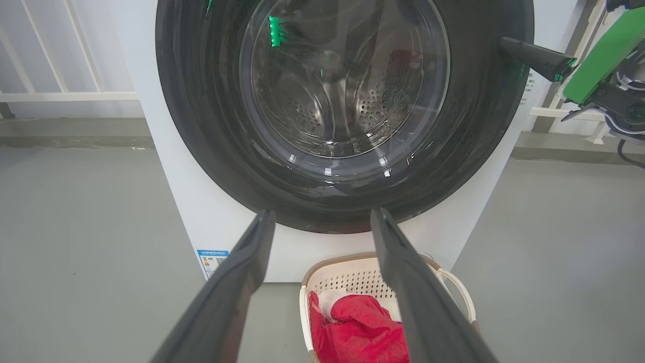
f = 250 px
the white railing at (61, 93) distance from lens ... 1029 mm
closer to viewer point (313, 251) vs point (566, 260) ... point (313, 251)
depth to point (91, 187) ... 822 mm
distance camera to point (492, 73) ... 328 mm
